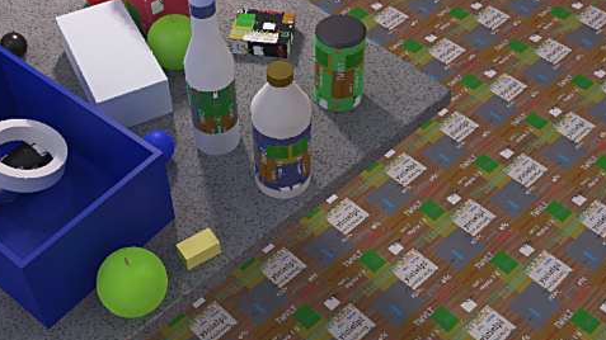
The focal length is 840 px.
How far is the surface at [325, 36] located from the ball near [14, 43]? About 461 millimeters.
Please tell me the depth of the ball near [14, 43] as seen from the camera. About 1182 millimeters.
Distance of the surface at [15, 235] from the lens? About 999 millimeters.
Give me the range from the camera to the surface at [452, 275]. About 1758 millimeters.
